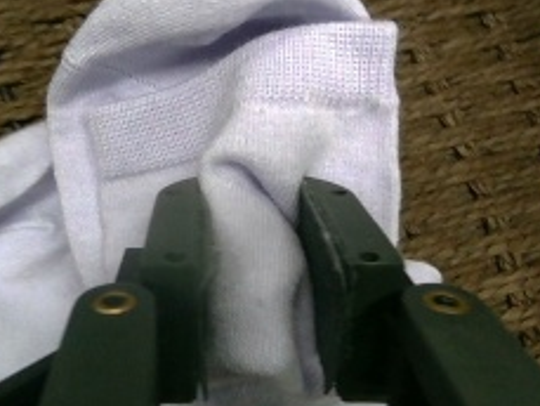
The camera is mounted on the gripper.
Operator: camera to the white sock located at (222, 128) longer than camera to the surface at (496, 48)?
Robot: no
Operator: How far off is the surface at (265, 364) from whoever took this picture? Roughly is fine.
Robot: 9 cm
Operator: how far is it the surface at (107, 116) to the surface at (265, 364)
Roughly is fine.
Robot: 6 cm
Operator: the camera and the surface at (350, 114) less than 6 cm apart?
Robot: no
